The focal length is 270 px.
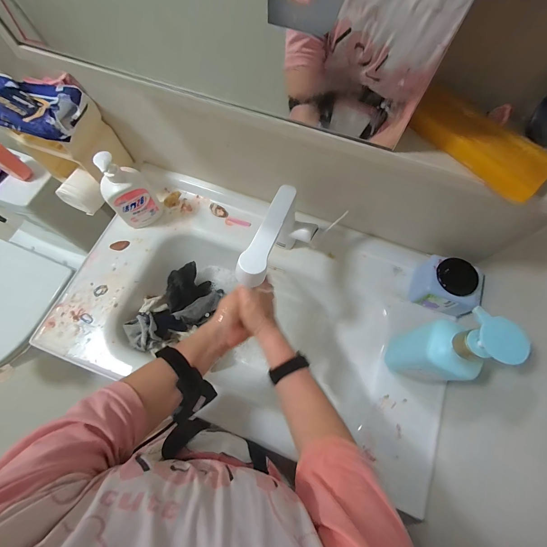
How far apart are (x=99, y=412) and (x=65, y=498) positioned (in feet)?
0.282

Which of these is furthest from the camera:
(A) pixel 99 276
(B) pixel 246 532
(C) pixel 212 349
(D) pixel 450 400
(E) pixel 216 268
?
(E) pixel 216 268

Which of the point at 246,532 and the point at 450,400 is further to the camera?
the point at 450,400

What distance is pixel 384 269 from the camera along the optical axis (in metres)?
0.627

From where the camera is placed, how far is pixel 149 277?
647mm

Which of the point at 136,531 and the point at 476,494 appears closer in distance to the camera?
the point at 136,531

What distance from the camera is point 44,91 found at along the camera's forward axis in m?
0.532

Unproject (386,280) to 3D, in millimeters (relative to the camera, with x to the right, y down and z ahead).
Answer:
(257, 15, 622)

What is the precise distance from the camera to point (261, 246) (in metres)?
0.403

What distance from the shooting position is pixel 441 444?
1.659 feet

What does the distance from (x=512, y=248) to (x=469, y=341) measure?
0.299 m

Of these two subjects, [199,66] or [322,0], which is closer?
[322,0]

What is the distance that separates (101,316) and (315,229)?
0.490 meters

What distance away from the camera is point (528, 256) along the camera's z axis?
1.620ft

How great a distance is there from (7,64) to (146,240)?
45.7cm

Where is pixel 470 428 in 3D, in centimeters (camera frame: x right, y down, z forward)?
(33.3, 26.2, 46.0)

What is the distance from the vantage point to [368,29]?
0.522 m

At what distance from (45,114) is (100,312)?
37.7cm

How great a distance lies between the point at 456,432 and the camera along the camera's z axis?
485 mm

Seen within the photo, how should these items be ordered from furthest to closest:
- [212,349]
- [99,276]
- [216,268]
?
[216,268], [99,276], [212,349]

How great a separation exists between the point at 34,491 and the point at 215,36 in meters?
0.823

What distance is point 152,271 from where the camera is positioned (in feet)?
2.135

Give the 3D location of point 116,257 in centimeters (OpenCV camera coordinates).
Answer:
(-36.3, -3.7, 63.2)
